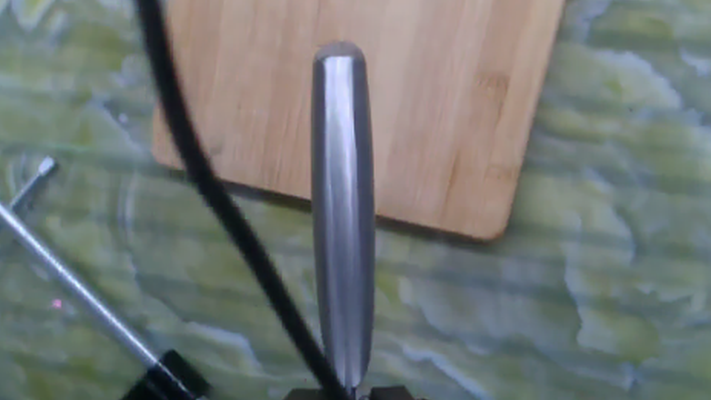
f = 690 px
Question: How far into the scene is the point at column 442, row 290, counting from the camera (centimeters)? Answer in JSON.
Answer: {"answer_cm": 44.8}

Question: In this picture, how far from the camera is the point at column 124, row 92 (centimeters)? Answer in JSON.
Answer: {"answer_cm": 46.5}

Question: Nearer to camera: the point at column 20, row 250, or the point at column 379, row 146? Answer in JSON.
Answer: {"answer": "point at column 379, row 146"}

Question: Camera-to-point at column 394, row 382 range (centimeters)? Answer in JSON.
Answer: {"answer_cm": 46.2}

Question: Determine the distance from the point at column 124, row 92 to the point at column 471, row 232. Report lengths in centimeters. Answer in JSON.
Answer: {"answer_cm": 24.6}

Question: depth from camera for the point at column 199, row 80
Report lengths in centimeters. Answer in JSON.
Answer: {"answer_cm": 44.1}

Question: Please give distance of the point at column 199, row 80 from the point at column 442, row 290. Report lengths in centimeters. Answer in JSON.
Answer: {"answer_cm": 20.5}

